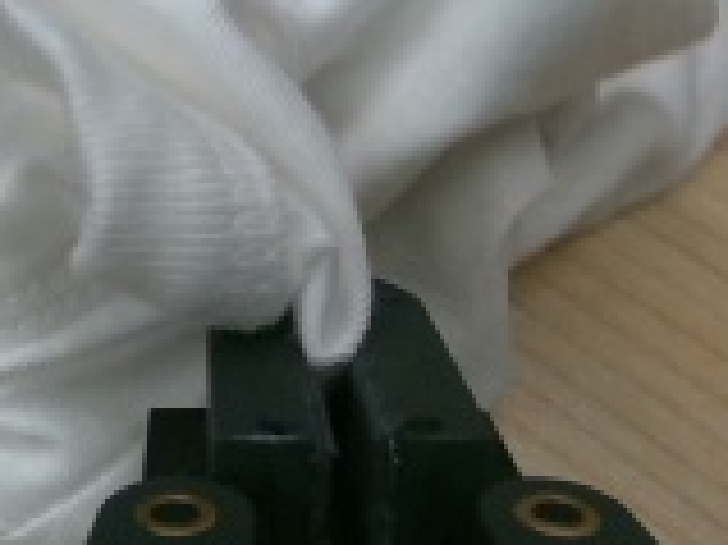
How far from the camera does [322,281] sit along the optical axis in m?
0.089

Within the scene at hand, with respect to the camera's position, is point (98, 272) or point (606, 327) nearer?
point (98, 272)

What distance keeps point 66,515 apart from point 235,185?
0.036 metres

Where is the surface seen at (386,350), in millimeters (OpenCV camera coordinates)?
(2, 7, 88)

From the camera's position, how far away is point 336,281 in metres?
0.090

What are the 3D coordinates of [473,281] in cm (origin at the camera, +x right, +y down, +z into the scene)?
(1.2, 0.1, 11.8)

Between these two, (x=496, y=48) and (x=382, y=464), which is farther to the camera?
(x=496, y=48)

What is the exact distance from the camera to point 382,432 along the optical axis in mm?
76

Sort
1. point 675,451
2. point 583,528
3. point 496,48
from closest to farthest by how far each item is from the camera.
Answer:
point 583,528 → point 496,48 → point 675,451

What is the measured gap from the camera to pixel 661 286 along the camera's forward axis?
0.146 meters

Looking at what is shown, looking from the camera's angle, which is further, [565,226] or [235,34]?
[565,226]

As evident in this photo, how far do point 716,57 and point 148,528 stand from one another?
12.5 cm

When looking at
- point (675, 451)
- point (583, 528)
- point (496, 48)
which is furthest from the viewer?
point (675, 451)

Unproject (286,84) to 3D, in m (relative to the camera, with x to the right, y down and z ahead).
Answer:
(-0.007, -0.017, 0.090)

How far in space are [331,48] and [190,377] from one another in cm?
3.5

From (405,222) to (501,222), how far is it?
13 mm

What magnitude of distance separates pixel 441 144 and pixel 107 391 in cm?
4.1

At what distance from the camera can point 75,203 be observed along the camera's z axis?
8.5 centimetres

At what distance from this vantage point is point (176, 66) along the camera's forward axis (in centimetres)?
8.7

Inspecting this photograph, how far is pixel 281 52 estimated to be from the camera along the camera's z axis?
9.5 centimetres

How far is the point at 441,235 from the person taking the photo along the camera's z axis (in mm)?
117

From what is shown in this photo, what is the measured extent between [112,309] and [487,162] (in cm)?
4.9

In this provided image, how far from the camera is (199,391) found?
94 mm
